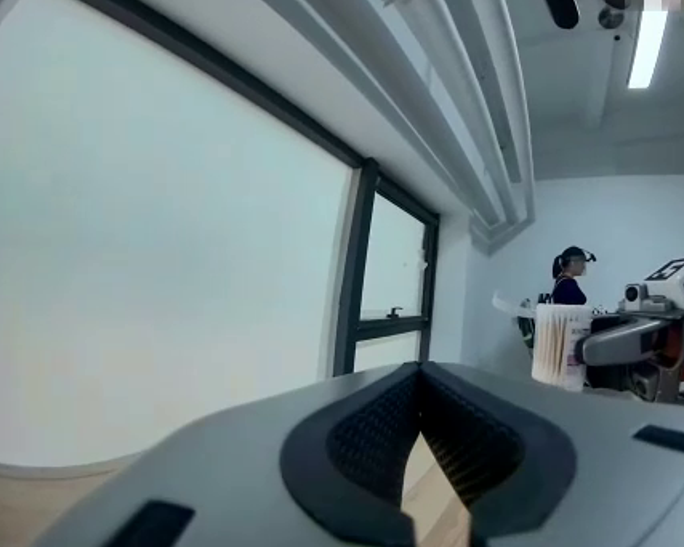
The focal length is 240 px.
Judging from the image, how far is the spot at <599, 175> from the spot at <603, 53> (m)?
1.311 m
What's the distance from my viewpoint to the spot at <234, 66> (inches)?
27.0 in
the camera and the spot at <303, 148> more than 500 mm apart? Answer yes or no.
yes
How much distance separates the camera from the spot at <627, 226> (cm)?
131.2 cm
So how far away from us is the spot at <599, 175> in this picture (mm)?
1515 mm
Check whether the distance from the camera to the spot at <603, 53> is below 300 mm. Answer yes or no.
no
